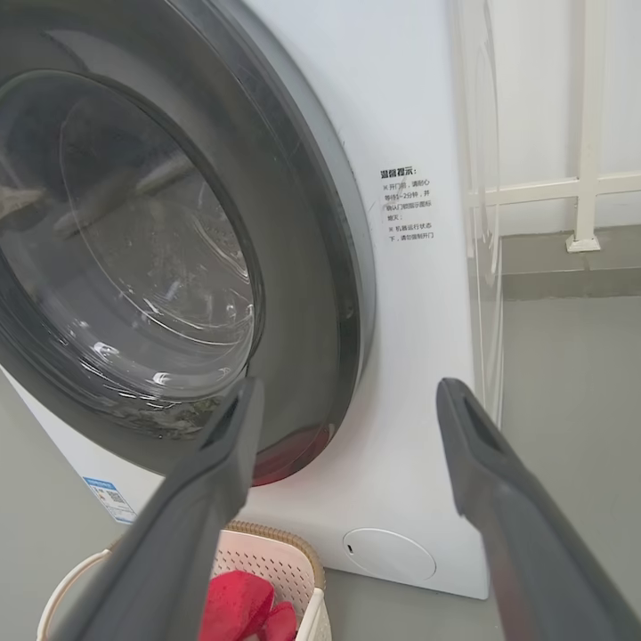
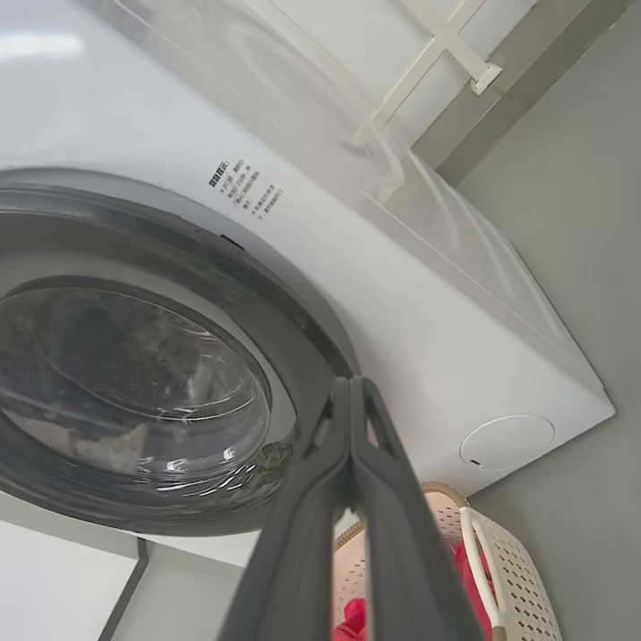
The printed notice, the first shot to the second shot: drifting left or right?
left
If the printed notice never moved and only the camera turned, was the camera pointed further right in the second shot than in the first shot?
yes
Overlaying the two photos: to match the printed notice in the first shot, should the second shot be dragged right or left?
right
